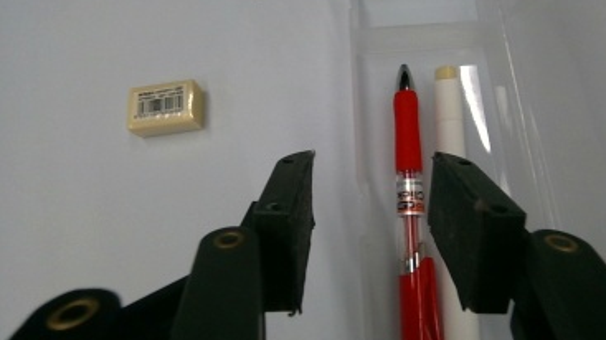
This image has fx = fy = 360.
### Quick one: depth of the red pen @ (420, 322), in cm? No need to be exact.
roughly 14 centimeters

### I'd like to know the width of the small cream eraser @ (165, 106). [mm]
roughly 24 millimeters

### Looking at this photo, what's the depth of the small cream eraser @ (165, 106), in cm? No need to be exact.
roughly 17 centimeters

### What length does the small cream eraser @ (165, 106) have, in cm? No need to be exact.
roughly 3 centimeters

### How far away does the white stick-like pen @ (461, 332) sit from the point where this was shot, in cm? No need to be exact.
roughly 14 centimeters

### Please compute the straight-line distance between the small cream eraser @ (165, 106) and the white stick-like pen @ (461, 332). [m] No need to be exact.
roughly 0.16 meters

